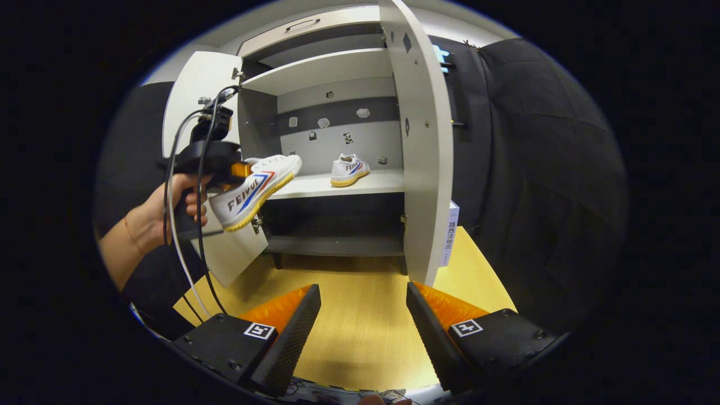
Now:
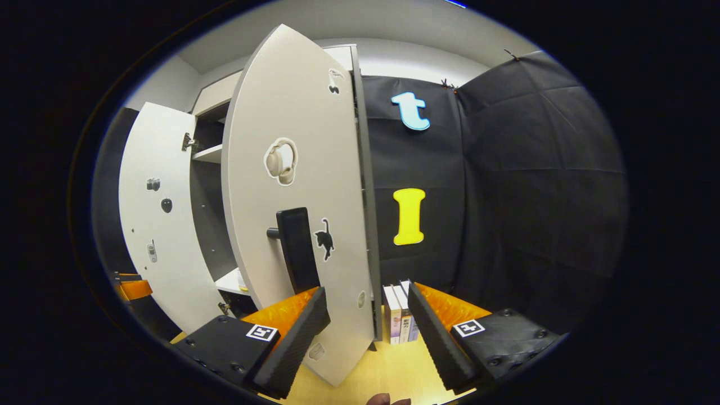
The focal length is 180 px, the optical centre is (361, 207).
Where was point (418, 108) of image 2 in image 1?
[443, 56]
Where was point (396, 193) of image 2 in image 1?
hidden
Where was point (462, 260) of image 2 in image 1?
[489, 196]
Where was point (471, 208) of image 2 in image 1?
[497, 146]
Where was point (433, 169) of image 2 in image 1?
[462, 106]
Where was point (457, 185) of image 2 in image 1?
[484, 123]
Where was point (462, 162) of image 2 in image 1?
[488, 105]
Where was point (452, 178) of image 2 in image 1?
[480, 116]
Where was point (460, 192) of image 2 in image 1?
[487, 130]
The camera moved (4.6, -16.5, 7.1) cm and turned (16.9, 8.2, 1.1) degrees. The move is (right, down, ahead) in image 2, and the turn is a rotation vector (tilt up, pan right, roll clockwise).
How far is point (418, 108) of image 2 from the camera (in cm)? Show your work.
Same point in image 1: (443, 56)
Lens distortion: too large to triangulate
Estimated depth: about 85.3 cm
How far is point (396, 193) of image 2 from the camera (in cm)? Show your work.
Same point in image 1: hidden, so can't triangulate
Estimated depth: about 85.0 cm
